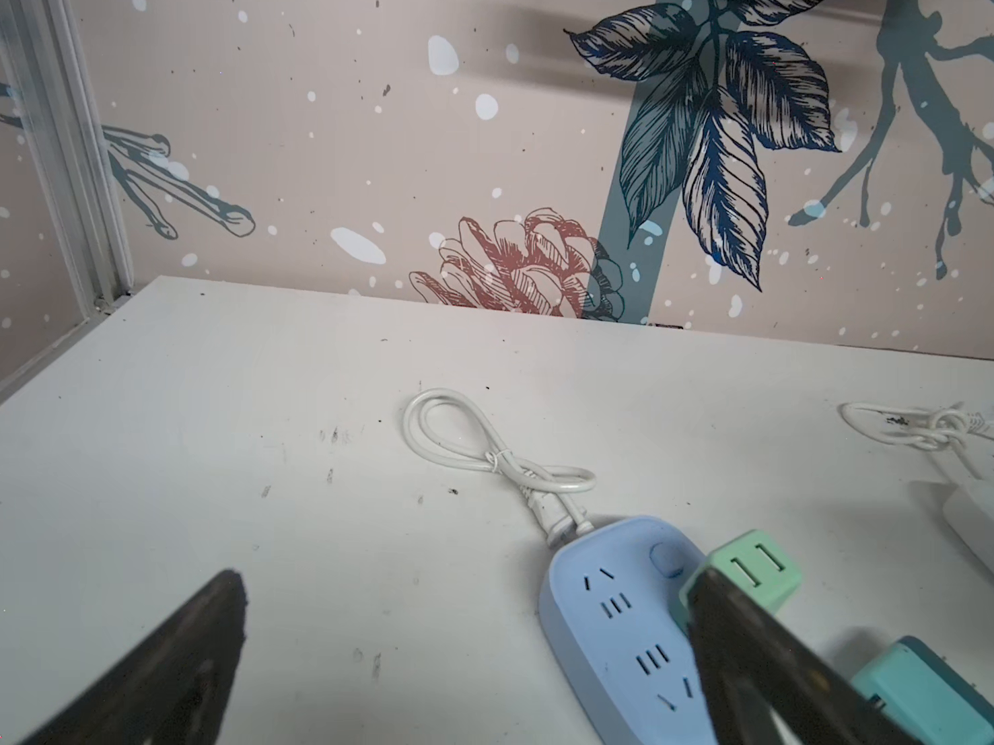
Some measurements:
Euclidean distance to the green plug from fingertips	17.4 cm
